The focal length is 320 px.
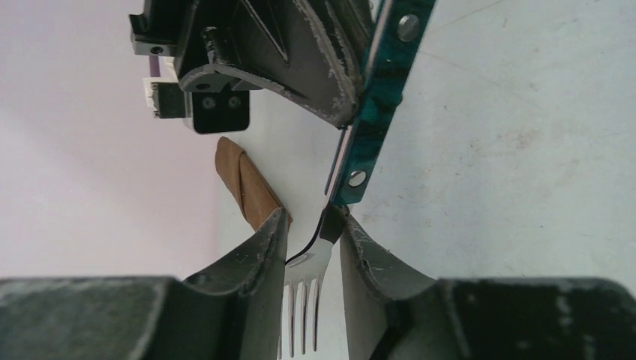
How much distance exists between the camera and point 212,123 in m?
0.218

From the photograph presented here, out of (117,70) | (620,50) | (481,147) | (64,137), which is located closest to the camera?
(620,50)

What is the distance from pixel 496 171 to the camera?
25.0 cm

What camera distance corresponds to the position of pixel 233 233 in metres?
0.620

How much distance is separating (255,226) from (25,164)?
377mm

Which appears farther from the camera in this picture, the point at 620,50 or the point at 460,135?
the point at 460,135

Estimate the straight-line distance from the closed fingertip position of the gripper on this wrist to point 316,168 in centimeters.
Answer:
28.2

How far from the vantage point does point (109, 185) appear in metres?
0.576

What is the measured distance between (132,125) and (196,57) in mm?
538

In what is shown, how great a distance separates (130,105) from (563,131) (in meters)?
0.661

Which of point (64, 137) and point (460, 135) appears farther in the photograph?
point (64, 137)

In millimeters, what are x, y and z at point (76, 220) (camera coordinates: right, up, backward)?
(-412, -67, -542)

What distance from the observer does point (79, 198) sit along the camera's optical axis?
1.794 ft

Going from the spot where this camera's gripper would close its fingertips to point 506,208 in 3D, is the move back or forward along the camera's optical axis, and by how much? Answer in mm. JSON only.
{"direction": "forward", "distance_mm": 93}

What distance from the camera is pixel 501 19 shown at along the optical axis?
0.829 ft

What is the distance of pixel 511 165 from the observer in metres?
0.242

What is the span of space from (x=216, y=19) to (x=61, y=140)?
1.817 feet

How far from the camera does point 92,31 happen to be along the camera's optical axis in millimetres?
574

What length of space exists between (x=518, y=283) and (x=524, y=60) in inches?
10.34

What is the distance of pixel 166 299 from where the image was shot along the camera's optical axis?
34mm

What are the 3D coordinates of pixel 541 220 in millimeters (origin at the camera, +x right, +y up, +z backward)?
(155, -27, -224)

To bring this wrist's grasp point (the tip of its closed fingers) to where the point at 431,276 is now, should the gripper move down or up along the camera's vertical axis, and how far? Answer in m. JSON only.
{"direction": "down", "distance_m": 0.068}

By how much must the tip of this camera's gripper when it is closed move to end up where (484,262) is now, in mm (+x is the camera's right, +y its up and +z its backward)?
(131, -46, -103)

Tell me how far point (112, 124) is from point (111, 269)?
263 mm

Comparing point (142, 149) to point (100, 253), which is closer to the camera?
point (100, 253)

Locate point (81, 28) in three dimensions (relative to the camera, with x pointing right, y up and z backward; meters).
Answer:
(-0.421, 0.271, -0.564)

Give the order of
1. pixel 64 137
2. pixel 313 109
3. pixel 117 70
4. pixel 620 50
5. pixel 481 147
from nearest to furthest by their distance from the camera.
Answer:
pixel 313 109, pixel 620 50, pixel 481 147, pixel 64 137, pixel 117 70
